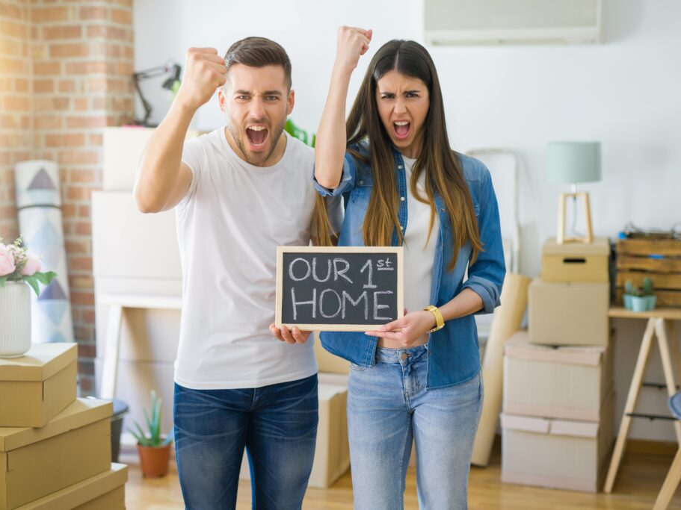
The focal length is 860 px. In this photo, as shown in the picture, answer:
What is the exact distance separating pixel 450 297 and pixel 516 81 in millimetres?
2451

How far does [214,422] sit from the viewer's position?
1.91 metres

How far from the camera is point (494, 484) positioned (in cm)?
373

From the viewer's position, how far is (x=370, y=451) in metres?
1.88

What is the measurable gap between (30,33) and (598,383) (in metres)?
3.22

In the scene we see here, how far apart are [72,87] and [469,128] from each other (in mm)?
2001

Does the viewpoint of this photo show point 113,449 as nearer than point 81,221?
Yes

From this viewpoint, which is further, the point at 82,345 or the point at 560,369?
the point at 82,345

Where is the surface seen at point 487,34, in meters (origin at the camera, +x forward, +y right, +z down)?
(4.00, 0.68, -1.03)

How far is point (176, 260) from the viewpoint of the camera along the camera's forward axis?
395 centimetres

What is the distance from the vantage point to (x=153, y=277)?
3990 mm

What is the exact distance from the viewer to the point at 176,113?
5.69 ft

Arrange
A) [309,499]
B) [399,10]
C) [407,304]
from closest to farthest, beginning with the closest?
[407,304], [309,499], [399,10]

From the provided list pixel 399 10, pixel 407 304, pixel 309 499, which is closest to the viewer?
pixel 407 304

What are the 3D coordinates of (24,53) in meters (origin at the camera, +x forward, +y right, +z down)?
(4.31, -1.59, -1.02)

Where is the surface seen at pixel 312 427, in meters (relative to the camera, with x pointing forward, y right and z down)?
(2.03, -0.07, 0.41)

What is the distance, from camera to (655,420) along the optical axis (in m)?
4.13

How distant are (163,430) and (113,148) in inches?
53.8

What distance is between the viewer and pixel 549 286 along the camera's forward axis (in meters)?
3.67

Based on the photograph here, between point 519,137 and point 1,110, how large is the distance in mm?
2517

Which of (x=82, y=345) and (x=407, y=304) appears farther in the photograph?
(x=82, y=345)

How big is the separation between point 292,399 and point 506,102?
2.60m

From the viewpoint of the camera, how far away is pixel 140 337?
4.07m
